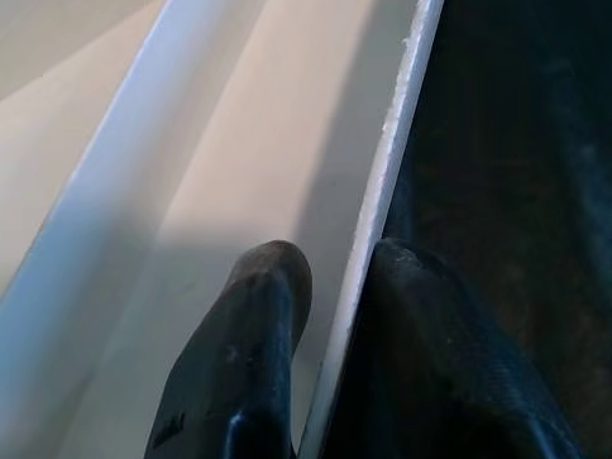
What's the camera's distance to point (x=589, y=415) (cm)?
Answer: approximately 9.6 centimeters
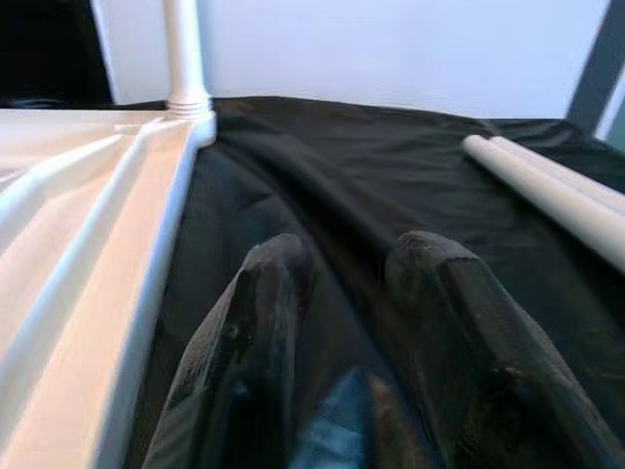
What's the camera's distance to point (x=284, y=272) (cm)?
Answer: approximately 7.7 centimeters
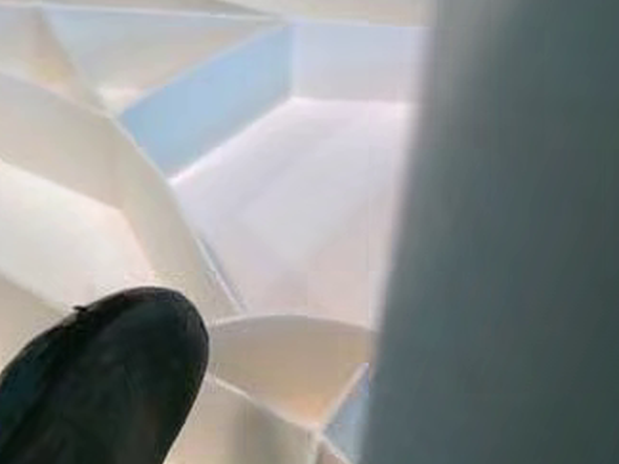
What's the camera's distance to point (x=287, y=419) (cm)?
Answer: approximately 11.5 centimeters
